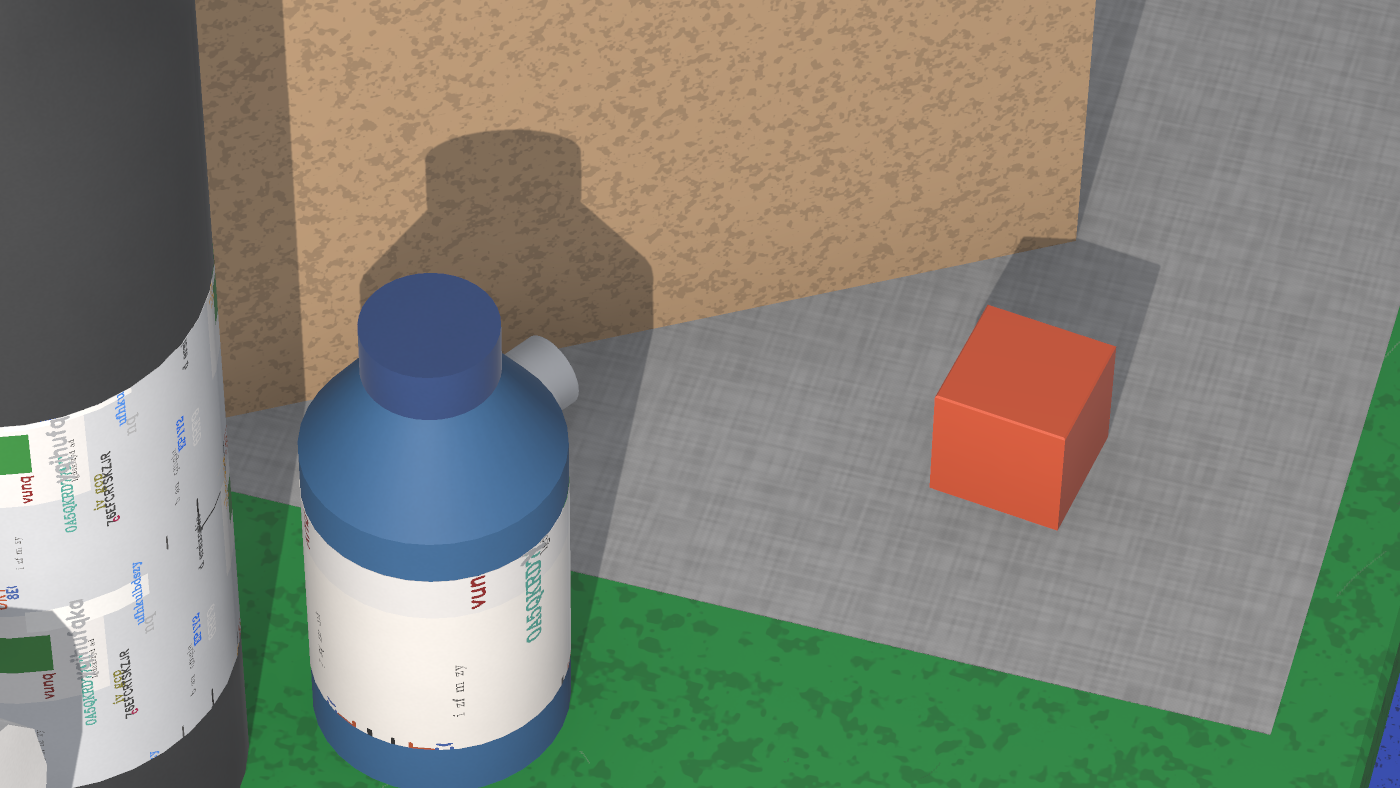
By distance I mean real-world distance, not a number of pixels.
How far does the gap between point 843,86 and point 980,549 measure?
0.362 ft

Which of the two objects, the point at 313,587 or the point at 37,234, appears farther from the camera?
the point at 313,587

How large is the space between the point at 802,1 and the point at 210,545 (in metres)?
0.199

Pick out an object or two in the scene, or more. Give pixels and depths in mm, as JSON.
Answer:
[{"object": "block", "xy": [1022, 417], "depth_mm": 1343}]

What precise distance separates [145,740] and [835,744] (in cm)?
16.0

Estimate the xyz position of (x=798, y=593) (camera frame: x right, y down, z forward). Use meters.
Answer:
(0.022, 0.045, 1.348)

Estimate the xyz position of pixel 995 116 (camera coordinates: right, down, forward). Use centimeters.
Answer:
(6.9, -6.5, 138.4)

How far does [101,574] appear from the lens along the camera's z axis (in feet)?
3.978

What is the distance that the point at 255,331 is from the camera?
4.477 feet

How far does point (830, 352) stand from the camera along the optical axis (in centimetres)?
139.9

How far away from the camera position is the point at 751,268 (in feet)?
4.586

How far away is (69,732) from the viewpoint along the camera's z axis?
1244 millimetres

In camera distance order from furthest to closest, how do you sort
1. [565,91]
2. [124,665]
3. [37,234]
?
[565,91] → [124,665] → [37,234]

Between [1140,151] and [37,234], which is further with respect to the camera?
[1140,151]

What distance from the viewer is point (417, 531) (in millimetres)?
1247

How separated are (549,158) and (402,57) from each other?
53mm

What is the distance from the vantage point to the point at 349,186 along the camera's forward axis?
1.339 metres

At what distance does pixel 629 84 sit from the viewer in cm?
134.1
